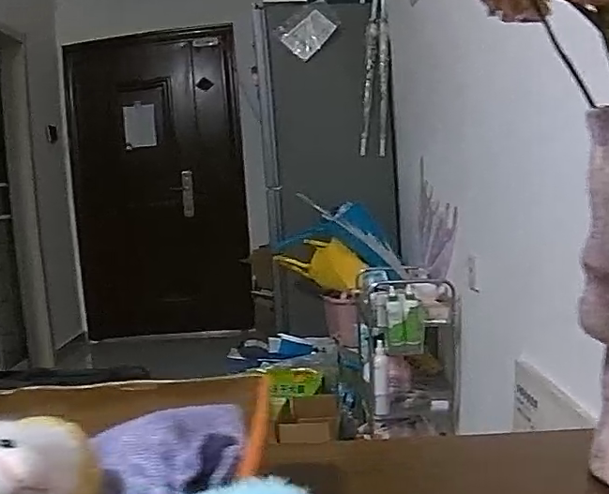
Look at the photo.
<question>From this vantage point, how far off is the surface at (367, 112), in cm?</question>
<answer>296 centimeters.</answer>
<question>Give me the range from the camera to the surface at (536, 243). [cm]</question>
<answer>130 centimeters.</answer>
<question>Is the camera more than 1000 centimeters away from the surface at (206, 302)? (yes/no)</question>
<answer>No.</answer>
<question>From the camera, how far is the surface at (221, 423), in cm?</question>
<answer>37 centimeters.</answer>
<question>Which has the lower depth value, the surface at (292, 267) or the surface at (325, 398)?</question>
<answer>The surface at (325, 398).</answer>
<question>dist the surface at (206, 302) to the surface at (367, 112), in cm?</question>
<answer>231 centimeters.</answer>
